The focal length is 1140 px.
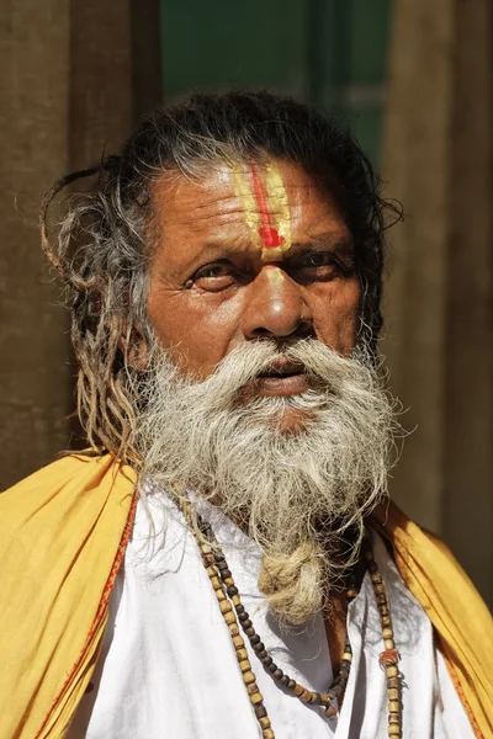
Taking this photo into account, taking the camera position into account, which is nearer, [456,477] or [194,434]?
[194,434]

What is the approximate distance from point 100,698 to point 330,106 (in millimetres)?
3282

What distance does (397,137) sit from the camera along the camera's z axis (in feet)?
14.0

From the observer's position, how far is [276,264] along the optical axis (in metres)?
2.27

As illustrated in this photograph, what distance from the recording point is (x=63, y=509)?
2078mm

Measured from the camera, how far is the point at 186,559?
2.18 metres

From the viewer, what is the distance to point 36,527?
80.1 inches

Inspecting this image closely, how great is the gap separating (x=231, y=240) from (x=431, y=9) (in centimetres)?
223

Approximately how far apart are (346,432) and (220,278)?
1.31ft

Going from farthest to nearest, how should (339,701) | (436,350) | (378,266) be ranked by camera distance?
(436,350)
(378,266)
(339,701)

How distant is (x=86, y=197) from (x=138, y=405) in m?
0.48

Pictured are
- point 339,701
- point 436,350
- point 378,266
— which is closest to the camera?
point 339,701

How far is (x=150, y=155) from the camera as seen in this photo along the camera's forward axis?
2406 mm

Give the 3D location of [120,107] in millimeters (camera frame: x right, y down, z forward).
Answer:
(-286, -594, 2576)

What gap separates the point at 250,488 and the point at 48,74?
986 millimetres

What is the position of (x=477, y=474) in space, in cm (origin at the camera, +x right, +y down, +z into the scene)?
(87, 40, 430)

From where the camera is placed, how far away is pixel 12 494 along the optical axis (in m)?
2.13

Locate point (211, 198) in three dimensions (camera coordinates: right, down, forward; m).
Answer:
(-0.07, -0.34, 2.28)

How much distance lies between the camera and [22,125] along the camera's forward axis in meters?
2.41

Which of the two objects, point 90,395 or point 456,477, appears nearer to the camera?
point 90,395

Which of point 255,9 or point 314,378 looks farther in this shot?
point 255,9

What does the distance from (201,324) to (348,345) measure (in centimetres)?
32

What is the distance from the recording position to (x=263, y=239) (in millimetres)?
2256
